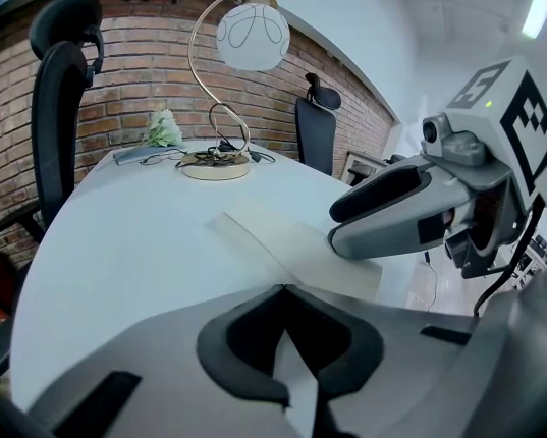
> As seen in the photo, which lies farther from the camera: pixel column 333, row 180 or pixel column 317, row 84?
pixel column 317, row 84
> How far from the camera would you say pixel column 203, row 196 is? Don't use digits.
twenty-two centimetres
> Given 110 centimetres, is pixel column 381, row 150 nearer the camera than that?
no
